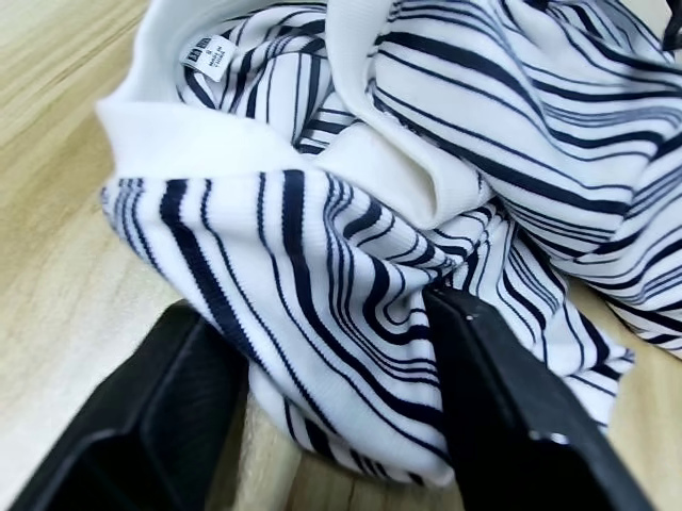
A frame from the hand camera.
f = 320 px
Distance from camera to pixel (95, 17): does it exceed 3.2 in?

Yes.

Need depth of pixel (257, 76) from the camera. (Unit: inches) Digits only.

4.1

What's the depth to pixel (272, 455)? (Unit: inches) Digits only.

3.0

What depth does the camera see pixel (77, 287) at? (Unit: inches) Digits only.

3.5

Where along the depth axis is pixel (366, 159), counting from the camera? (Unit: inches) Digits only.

3.5

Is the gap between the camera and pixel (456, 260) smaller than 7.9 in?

Yes.

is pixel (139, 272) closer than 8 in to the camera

Yes.

